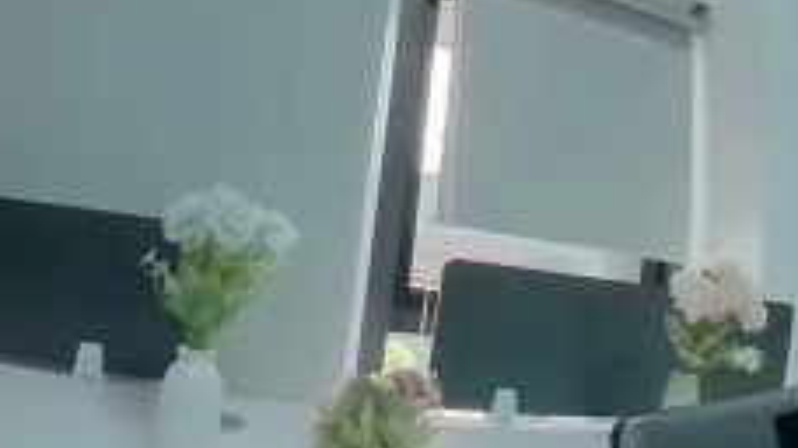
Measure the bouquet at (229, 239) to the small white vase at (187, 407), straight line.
162 mm
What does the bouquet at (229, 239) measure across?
109 mm
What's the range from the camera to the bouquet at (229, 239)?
494 mm
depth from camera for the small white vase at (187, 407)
467 mm
